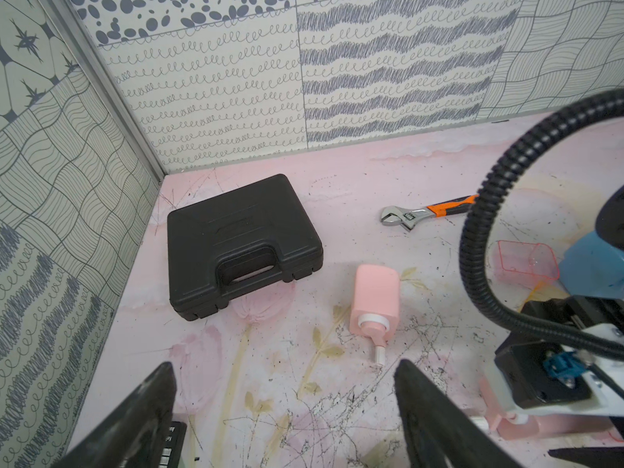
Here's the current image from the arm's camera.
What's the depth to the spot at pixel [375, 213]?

502 mm.

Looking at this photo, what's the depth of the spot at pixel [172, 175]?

620 mm.

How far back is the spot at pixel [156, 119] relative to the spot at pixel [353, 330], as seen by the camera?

199 mm.

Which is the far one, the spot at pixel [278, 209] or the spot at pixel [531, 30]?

The spot at pixel [531, 30].

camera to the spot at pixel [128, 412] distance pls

67 mm.

